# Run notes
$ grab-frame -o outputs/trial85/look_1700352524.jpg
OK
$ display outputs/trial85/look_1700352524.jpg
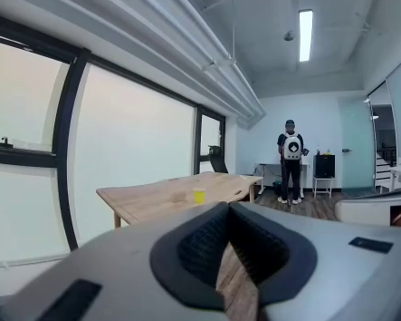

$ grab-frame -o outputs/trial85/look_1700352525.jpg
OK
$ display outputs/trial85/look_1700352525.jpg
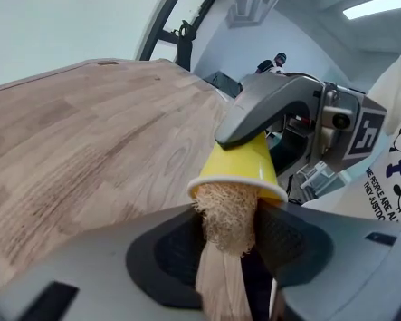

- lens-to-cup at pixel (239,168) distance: 0.09 m
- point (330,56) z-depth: 1.55 m
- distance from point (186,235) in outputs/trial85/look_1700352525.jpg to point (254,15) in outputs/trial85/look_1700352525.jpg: 3.01 m
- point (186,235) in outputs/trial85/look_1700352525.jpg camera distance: 0.08 m
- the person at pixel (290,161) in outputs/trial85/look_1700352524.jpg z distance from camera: 2.13 m
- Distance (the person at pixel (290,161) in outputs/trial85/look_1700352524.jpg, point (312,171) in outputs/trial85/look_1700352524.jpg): 0.98 m
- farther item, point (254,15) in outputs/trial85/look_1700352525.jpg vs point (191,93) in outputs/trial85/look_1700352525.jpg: point (254,15) in outputs/trial85/look_1700352525.jpg
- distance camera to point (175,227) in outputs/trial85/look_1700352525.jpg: 0.07 m
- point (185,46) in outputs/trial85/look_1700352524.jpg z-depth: 0.96 m
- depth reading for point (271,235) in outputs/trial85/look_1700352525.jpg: 0.07 m
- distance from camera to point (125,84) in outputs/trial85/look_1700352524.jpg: 1.15 m
